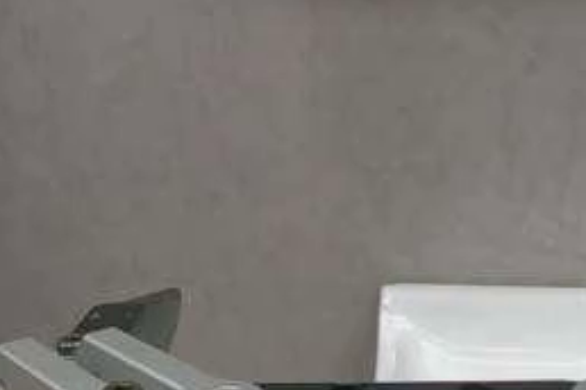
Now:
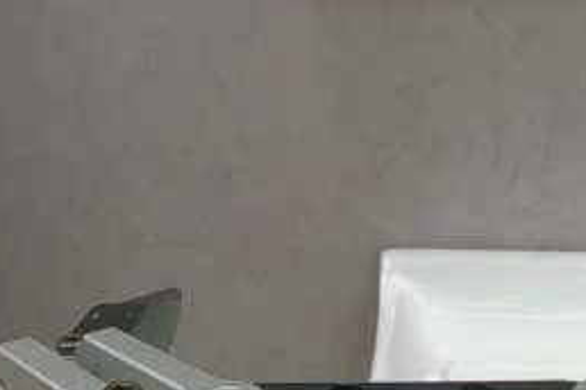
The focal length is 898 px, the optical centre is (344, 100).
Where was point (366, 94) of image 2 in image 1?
[364, 112]
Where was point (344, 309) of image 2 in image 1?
[339, 348]
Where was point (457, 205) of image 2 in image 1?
[464, 235]
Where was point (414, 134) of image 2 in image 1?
[416, 158]
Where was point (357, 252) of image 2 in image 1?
[354, 287]
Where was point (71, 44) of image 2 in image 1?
[39, 56]
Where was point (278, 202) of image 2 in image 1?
[266, 231]
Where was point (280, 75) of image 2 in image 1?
[268, 92]
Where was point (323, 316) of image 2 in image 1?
[316, 355]
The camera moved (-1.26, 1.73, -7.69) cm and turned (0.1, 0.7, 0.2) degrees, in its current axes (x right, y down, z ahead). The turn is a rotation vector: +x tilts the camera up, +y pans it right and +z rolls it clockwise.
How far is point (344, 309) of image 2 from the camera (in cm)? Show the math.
In image 1: (339, 348)
Lens distortion: small
Without the rotation = (339, 348) rotated by (-0.1, -0.7, -0.2) degrees = (329, 350)
Parallax in y = 350 - 309 = 41 px
Pixels from centre = 350 - 100 = 250 px
Depth = (focal length * move down - pixels from centre * move ahead) / parallax = (898 * 1.73 - 250 * (-7.69)) / 41 = (1553.54 - (-1922.5)) / 41 = 3476.04 / 41 = 84.8 cm
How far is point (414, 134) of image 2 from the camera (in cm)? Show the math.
In image 1: (416, 158)
Lens distortion: small
Without the rotation = (416, 158) rotated by (-0.1, -0.7, -0.2) degrees = (405, 159)
Parallax in y = 159 - 134 = 25 px
Pixels from centre = 159 - 100 = 59 px
Depth = (focal length * move down - pixels from centre * move ahead) / parallax = (898 * 1.73 - 59 * (-7.69)) / 25 = (1553.54 - (-453.71)) / 25 = 2007.25 / 25 = 80.3 cm
